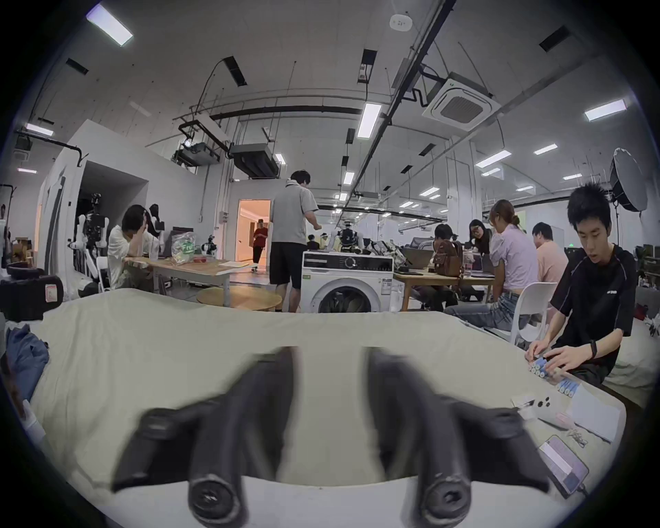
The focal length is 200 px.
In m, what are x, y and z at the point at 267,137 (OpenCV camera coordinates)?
(-2.176, -4.447, 5.725)

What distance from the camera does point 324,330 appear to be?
0.713 meters

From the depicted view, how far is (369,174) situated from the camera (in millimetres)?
7837

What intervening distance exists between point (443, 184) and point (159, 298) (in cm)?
829.5

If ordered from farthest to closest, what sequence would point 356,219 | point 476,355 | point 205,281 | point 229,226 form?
point 356,219, point 229,226, point 205,281, point 476,355

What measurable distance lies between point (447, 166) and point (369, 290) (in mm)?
7052

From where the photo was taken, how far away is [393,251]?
1485 millimetres

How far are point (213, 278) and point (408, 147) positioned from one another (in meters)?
8.083

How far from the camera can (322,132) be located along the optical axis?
19.494 feet

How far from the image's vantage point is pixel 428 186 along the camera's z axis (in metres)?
7.002

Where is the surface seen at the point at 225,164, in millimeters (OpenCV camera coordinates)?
(-3364, -3222, 5209)

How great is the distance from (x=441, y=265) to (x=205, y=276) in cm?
157.8

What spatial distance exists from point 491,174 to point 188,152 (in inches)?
385.99

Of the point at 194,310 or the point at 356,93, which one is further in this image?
the point at 356,93

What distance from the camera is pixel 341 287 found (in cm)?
122.3

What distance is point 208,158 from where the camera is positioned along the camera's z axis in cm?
454.5

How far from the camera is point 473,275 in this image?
4.131 ft

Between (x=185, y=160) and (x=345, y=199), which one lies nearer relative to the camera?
(x=185, y=160)

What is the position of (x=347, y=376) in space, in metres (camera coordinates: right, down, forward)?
(0.041, 0.269, 0.421)

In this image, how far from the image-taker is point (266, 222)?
6.204m

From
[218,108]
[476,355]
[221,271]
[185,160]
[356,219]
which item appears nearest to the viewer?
[476,355]

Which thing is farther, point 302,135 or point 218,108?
point 302,135

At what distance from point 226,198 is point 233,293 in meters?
5.286
